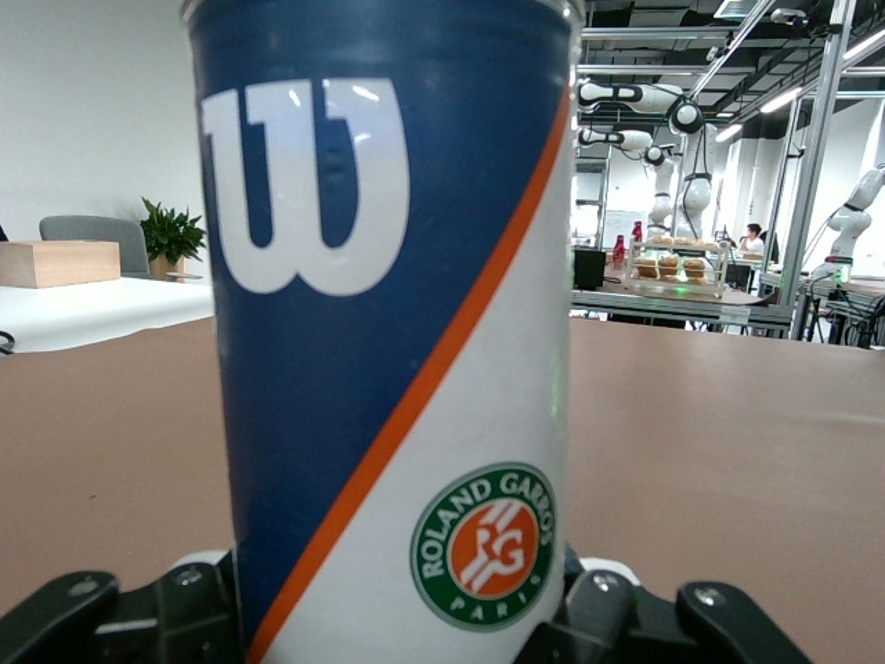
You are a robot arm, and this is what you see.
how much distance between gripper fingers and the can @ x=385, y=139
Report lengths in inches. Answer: 5.1 in
